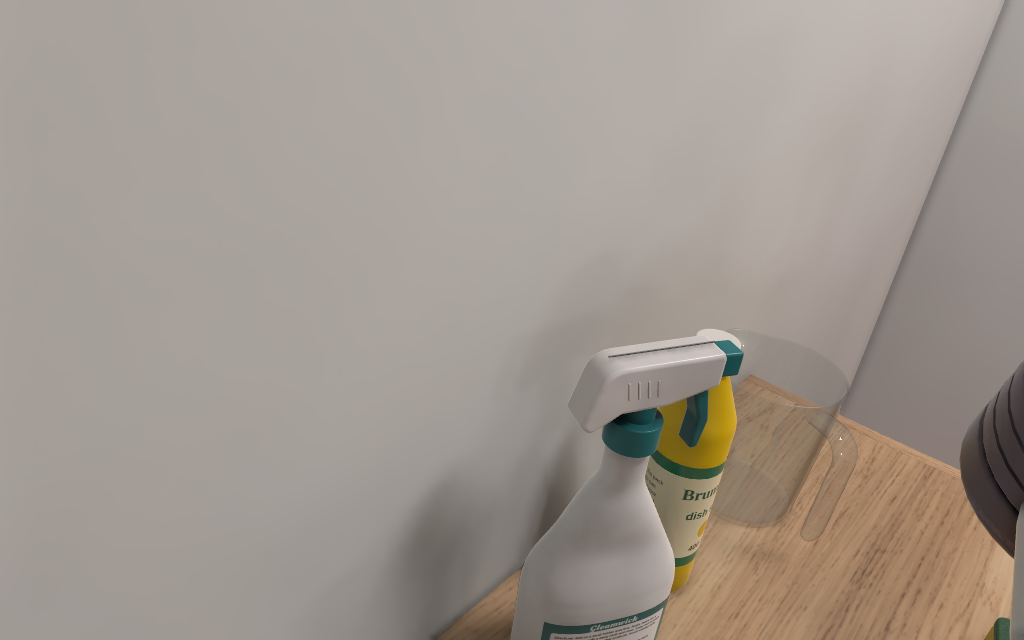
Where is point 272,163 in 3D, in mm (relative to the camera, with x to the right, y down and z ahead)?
(-91, -60, 273)

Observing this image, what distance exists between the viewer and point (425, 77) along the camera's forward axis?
1.029ft

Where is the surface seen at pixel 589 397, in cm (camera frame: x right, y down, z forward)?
(4.2, 4.2, 38.5)

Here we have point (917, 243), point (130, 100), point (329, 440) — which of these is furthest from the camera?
point (917, 243)

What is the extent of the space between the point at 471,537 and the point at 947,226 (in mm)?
1269

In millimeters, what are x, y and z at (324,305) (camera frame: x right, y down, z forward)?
(-84, -7, 321)

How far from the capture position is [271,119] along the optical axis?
0.870 feet

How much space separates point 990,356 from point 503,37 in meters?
1.427

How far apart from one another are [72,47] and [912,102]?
1.078 metres

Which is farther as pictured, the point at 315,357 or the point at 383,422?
the point at 383,422

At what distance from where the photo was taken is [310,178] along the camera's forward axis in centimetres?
28.9

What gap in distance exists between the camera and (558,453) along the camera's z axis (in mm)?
570

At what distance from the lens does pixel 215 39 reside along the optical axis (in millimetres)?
238

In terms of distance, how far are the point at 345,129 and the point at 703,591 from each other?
1.583ft

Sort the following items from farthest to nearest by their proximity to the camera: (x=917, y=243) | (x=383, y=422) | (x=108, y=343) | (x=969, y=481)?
(x=917, y=243), (x=383, y=422), (x=969, y=481), (x=108, y=343)

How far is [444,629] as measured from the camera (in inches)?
21.19

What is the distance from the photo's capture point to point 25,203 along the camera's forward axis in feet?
0.704

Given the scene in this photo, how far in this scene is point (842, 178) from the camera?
88.4 centimetres

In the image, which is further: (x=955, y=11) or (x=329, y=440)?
(x=955, y=11)

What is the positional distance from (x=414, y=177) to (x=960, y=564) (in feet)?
2.049

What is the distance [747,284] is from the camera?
2.508 feet

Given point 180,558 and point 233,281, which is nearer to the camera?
point 233,281

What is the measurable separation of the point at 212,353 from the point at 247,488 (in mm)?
77
